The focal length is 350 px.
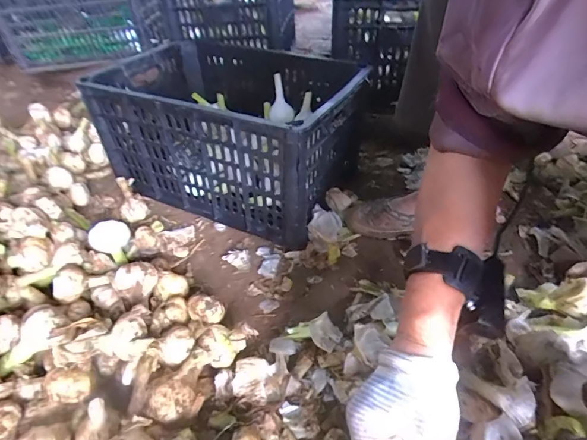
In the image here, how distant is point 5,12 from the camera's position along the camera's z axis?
39.52 inches

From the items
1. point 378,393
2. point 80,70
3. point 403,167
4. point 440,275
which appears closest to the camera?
point 378,393

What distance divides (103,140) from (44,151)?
189mm

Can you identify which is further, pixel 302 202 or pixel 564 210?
pixel 564 210

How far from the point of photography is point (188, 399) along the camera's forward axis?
380 mm

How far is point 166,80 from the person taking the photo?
0.782 meters

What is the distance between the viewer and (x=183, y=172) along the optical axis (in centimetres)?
63.8

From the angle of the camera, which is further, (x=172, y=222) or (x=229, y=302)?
(x=172, y=222)

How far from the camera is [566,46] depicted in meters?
0.176

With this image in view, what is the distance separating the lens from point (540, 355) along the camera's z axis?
0.373 m

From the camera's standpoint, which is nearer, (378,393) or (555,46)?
(555,46)

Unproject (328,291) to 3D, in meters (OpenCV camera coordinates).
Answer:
(0.054, 0.109, 0.540)

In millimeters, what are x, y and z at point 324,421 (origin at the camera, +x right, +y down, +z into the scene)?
(35, 228, 401)

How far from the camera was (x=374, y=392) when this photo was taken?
25.8 centimetres

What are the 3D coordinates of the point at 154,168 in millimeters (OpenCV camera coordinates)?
(-264, -97, 671)

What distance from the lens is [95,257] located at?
546mm

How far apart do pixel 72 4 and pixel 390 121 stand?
100.3 centimetres

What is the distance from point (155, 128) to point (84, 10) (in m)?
0.801

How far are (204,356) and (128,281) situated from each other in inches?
5.77

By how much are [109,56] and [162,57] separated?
1.680 ft

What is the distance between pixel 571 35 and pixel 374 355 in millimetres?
367

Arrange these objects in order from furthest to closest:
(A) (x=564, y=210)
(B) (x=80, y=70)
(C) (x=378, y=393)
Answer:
(B) (x=80, y=70)
(A) (x=564, y=210)
(C) (x=378, y=393)

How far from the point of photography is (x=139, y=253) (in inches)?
23.49
